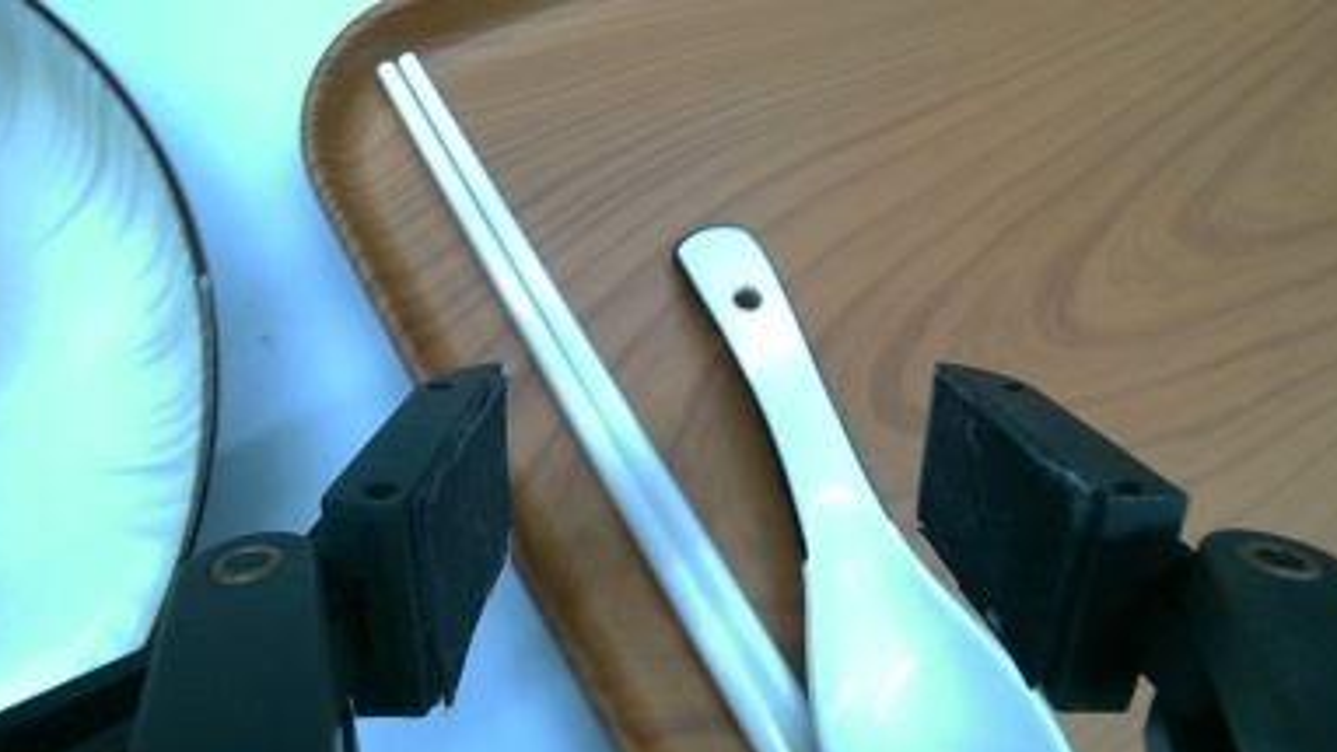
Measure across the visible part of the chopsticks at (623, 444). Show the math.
Physical size ≈ 1.1 cm
Edge pixels: (593, 461), (642, 434)
Size in pixels = √((642 - 593)² + (461 - 434)²) = 56 px
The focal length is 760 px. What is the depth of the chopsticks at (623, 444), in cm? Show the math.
Depth = focal length × physical size / size in pixels = 760 × 1.1 / 56 = 14.9 cm
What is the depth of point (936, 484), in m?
0.10
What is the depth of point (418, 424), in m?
0.09
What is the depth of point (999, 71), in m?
0.18
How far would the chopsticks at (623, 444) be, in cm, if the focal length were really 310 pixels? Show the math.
Depth = focal length × physical size / size in pixels = 310 × 1.1 / 56 = 6.1 cm
